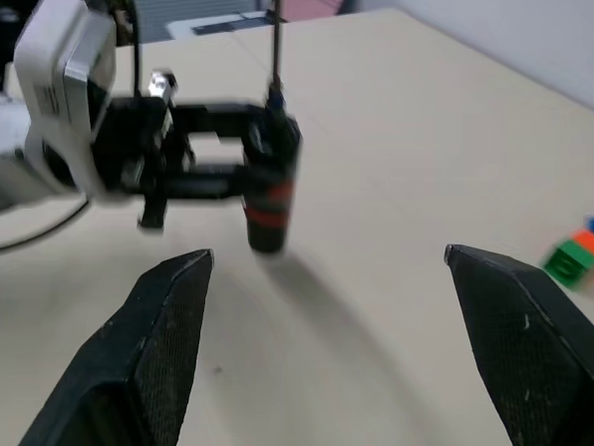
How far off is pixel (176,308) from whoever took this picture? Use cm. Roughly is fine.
Approximately 7 cm.
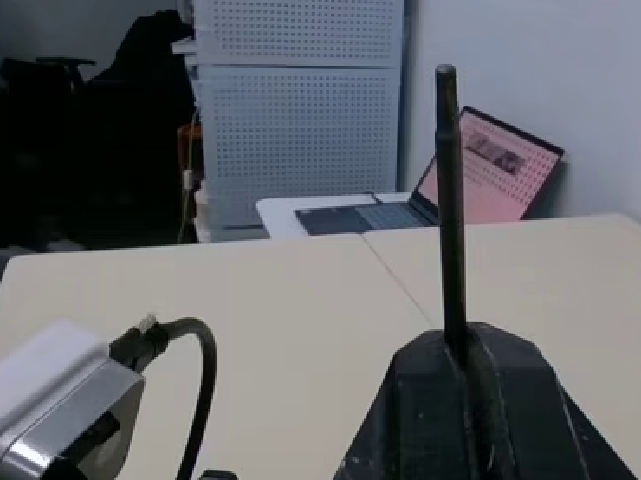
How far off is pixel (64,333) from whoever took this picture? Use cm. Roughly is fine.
Approximately 18 cm.
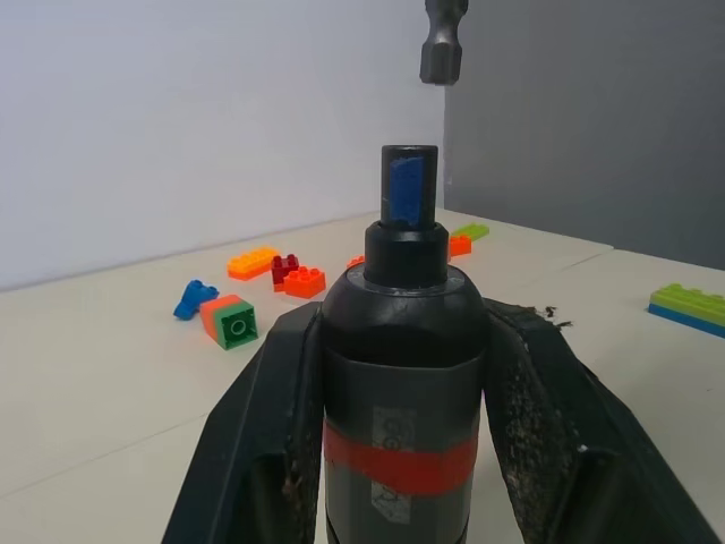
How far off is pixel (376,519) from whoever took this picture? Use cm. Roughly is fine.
Approximately 9 cm.
